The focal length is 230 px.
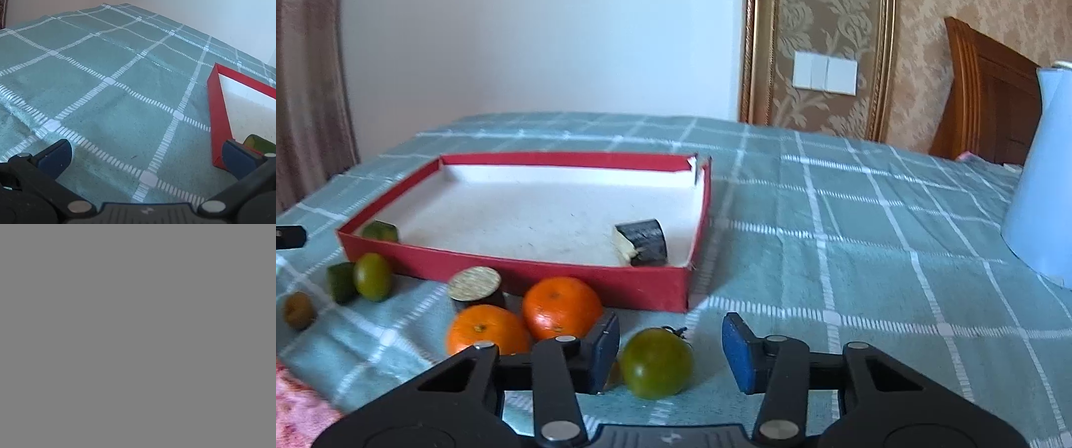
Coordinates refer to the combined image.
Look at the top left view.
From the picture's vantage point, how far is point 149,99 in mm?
262

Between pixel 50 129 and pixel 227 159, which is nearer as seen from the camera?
pixel 227 159

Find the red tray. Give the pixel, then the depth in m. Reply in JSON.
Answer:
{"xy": [218, 112], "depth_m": 0.238}

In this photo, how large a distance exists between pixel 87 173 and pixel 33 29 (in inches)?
10.64

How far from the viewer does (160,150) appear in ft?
0.663

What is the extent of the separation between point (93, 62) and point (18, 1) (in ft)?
2.636

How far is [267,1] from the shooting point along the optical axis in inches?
28.55

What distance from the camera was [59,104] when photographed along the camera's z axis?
0.676 feet

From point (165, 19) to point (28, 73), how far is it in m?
0.518

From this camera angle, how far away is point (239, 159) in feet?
0.379

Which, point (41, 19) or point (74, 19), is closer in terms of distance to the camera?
point (41, 19)

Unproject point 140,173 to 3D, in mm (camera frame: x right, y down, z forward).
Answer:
(2, 48, 173)

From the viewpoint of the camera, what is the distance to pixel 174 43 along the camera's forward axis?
0.463 metres

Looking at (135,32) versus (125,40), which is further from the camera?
(135,32)

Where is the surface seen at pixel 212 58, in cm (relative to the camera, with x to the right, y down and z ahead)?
(16.0, -11.3, 46.3)

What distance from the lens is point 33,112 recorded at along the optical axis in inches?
7.29

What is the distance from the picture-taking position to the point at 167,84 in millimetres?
305

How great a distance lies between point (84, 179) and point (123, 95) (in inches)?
4.74
